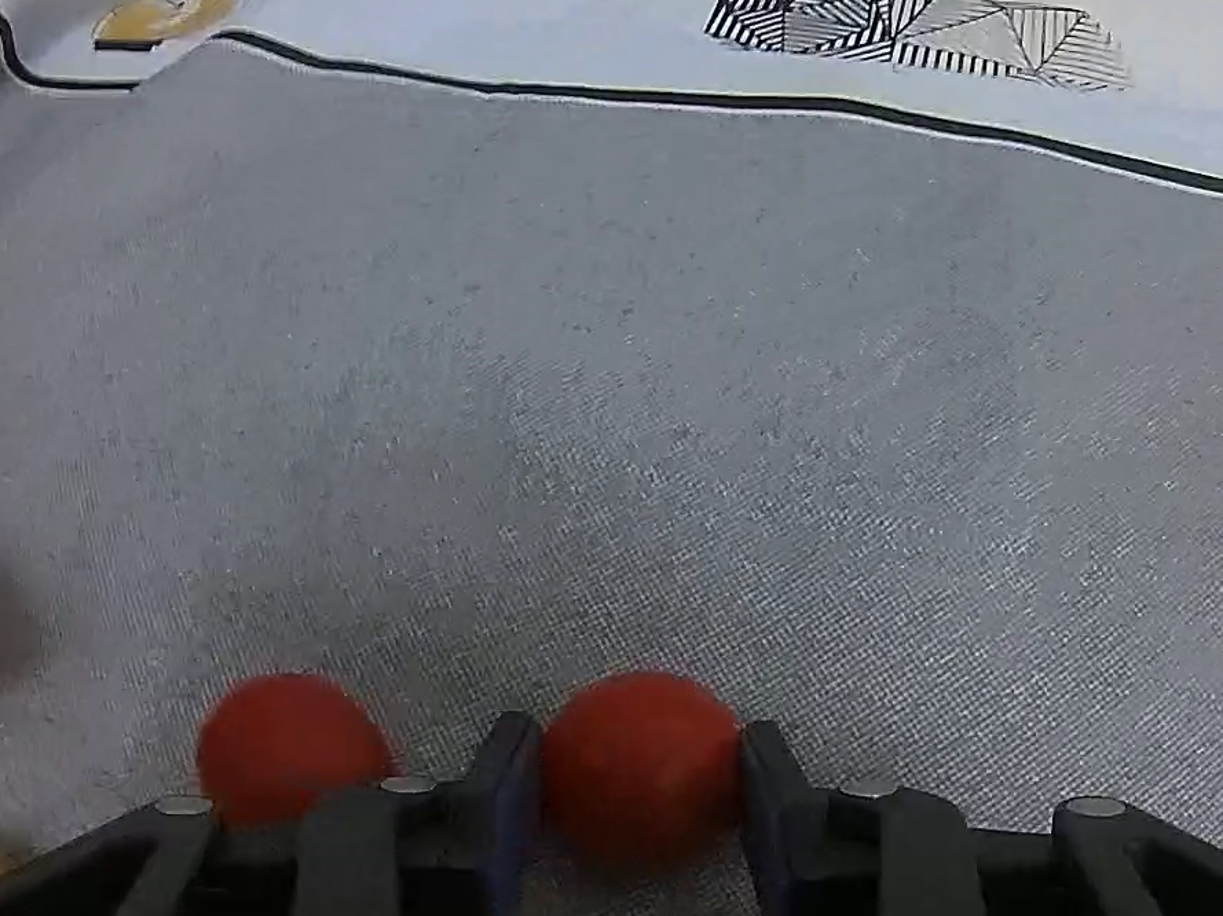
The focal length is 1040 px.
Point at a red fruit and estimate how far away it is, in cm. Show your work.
Pixel: (641, 770)
Opposite edges: (642, 671), (642, 872)
Apparent size = 872 - 671 = 201 px
True size ≈ 2.8 cm
Depth = focal length * true size / apparent size = 1040 * 2.8 / 201 = 14.5 cm
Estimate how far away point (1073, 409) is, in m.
0.199
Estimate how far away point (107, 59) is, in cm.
31.3
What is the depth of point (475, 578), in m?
0.191
